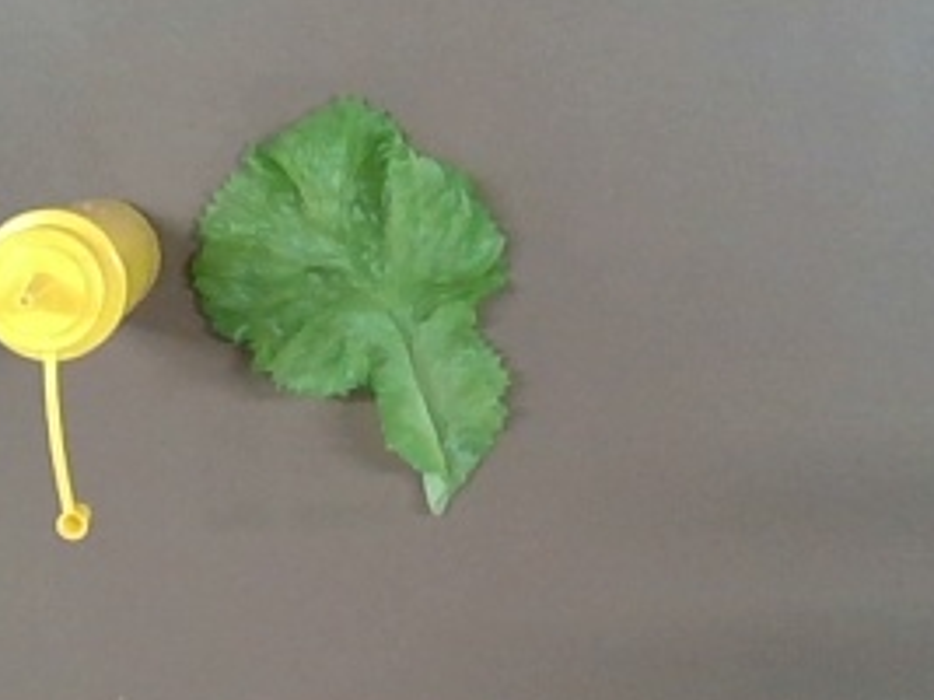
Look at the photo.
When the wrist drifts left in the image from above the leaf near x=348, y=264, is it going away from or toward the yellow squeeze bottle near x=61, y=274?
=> toward
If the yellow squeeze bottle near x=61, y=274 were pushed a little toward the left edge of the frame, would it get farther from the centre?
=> yes
